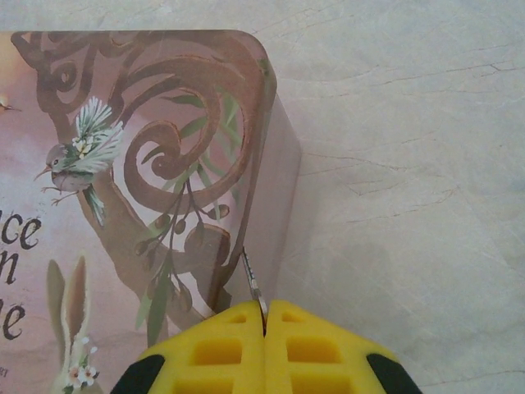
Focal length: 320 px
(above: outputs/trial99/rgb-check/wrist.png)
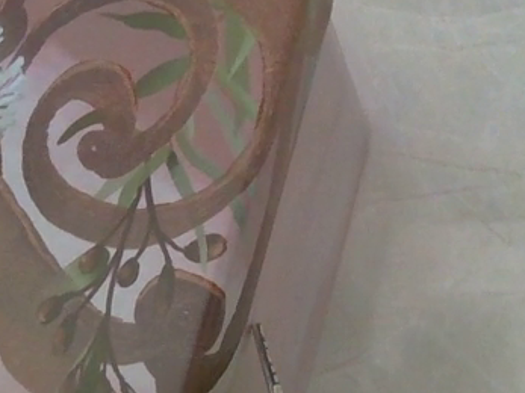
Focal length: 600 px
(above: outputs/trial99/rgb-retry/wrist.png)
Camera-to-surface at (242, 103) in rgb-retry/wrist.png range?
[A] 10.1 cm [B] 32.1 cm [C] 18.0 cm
A
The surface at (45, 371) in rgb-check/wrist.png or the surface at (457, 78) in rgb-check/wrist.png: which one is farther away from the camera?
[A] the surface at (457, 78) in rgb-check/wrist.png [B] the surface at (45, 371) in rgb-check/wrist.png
A
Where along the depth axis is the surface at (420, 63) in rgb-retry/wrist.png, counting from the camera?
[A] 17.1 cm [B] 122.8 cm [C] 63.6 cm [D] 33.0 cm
A
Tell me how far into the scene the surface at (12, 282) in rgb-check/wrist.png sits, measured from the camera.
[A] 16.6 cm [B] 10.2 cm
B
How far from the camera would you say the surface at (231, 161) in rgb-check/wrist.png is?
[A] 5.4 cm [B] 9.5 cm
B
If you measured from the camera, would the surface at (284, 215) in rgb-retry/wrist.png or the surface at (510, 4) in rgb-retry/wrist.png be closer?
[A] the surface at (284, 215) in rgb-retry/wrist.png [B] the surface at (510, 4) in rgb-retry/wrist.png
A
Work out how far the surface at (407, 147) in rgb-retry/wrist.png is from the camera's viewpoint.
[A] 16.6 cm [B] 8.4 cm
A
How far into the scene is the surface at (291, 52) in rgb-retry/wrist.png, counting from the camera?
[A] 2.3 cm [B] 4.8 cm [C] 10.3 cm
C
